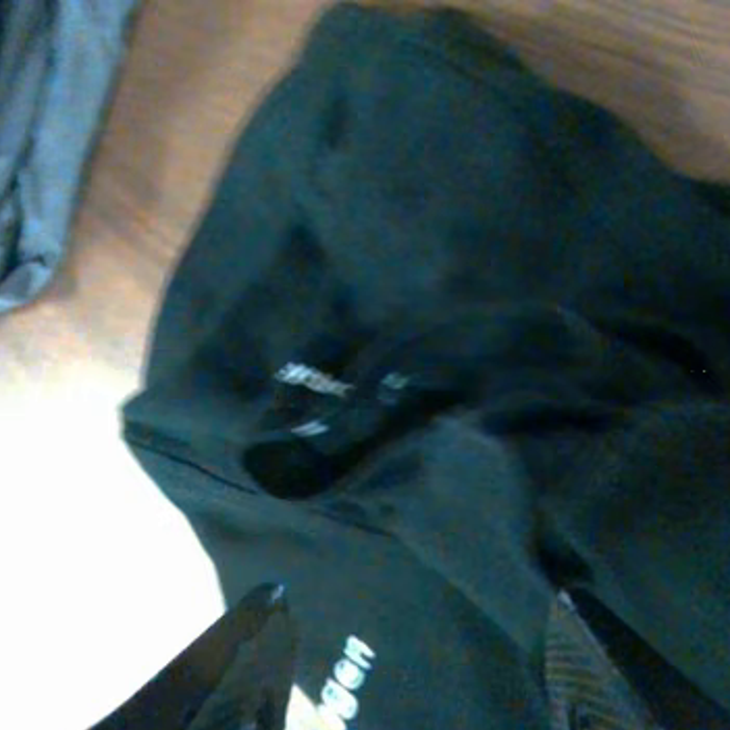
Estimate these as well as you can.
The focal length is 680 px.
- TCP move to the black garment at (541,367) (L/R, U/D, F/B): right: 3.1 cm, up: 0.1 cm, forward: 8.6 cm
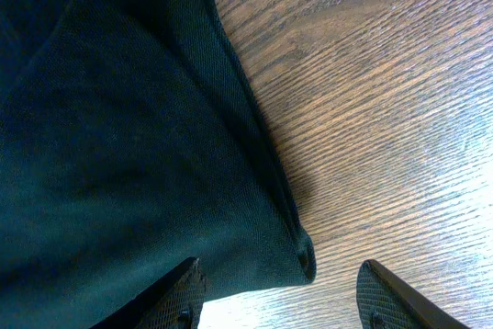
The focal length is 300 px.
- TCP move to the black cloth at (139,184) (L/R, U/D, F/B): left: 7.1 cm, up: 0.0 cm, forward: 5.9 cm
